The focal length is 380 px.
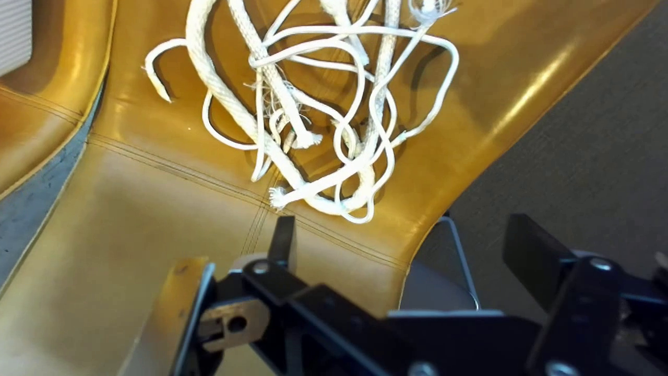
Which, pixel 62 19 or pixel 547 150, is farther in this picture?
pixel 547 150

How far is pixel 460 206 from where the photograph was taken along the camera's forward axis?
57.61 inches

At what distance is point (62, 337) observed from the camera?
30.7 cm

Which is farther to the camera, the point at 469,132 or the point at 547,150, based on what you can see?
the point at 547,150

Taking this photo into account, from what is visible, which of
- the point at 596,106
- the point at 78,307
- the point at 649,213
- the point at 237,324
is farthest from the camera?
the point at 649,213

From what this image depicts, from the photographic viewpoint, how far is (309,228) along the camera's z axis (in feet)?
1.563

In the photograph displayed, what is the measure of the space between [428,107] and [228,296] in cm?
34.8

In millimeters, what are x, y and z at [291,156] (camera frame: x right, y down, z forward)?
(-49, -38, 453)

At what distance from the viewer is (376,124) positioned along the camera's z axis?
1.355ft

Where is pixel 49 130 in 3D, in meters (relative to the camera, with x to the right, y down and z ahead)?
(-0.280, -0.057, 0.379)

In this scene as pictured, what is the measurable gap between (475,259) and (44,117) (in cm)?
154.0

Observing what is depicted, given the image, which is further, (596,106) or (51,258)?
(596,106)

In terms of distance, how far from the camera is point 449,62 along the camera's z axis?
382 millimetres

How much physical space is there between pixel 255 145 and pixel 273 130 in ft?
0.098

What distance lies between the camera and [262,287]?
105 millimetres

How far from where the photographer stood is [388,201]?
478mm

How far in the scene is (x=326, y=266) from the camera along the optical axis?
473 mm

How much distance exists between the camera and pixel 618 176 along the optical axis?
1343mm

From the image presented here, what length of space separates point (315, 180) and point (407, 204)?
118 millimetres

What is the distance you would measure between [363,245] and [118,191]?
287mm

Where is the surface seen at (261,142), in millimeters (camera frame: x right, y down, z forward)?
(-79, -51, 427)

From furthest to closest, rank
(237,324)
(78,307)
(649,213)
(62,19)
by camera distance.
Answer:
(649,213) → (62,19) → (78,307) → (237,324)

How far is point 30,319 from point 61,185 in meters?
0.142
